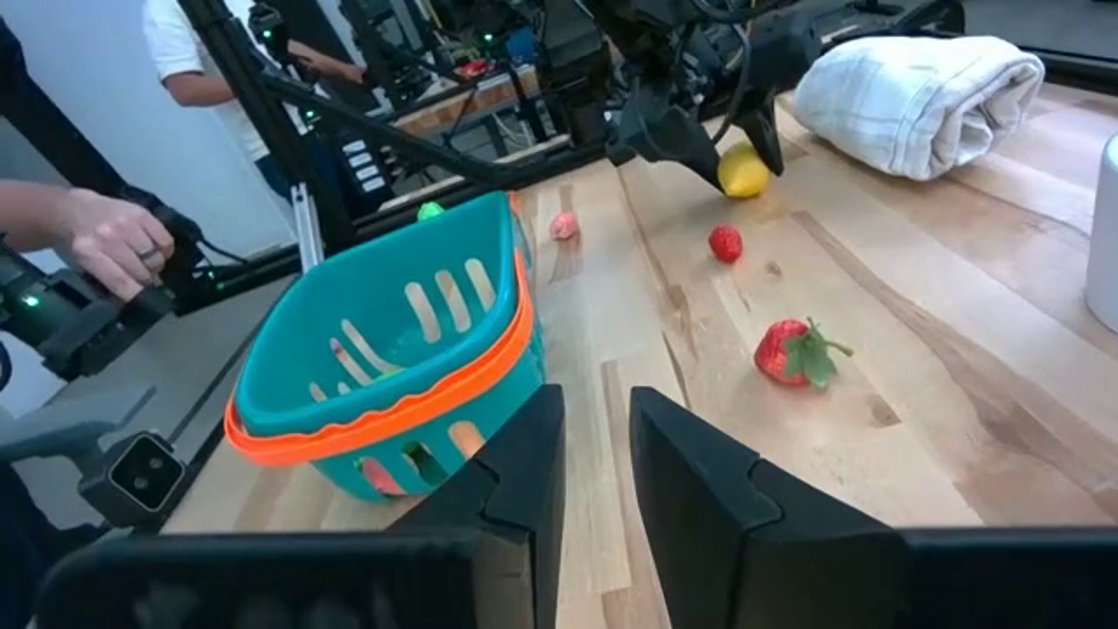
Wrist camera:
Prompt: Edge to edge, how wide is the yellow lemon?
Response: About 3.7 centimetres.

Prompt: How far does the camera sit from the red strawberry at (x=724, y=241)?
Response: About 41.0 centimetres.

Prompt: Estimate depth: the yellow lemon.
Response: About 46.6 centimetres.

